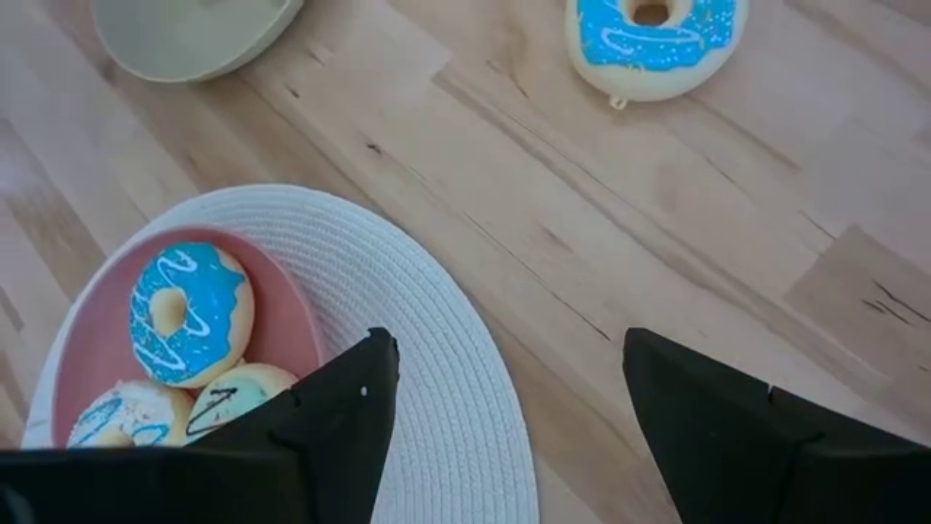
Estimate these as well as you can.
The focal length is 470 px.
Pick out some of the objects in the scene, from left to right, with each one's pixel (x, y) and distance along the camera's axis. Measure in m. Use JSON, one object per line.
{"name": "pink bowl", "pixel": [98, 354], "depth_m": 0.304}
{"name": "white frosted donut", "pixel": [138, 412], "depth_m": 0.265}
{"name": "pale green bowl", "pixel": [168, 41], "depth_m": 0.340}
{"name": "white frosted donut", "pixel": [192, 310], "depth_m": 0.258}
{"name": "white frosted donut", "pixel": [245, 387], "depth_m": 0.245}
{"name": "white woven placemat", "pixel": [460, 451], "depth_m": 0.242}
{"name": "white frosted donut", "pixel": [627, 60], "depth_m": 0.217}

